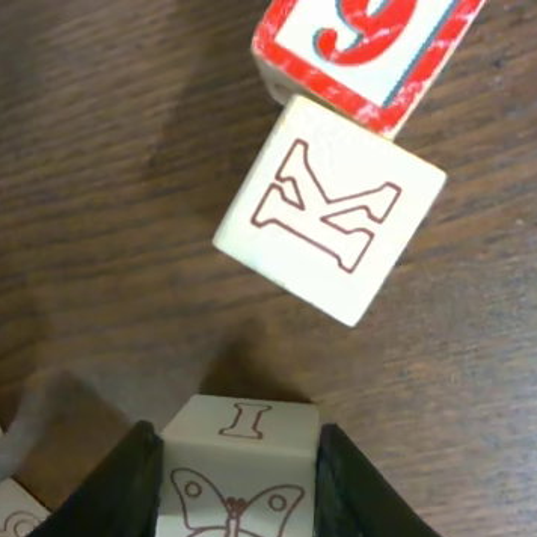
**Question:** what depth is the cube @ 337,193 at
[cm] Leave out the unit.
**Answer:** 8.4

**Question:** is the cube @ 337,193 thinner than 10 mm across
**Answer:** No

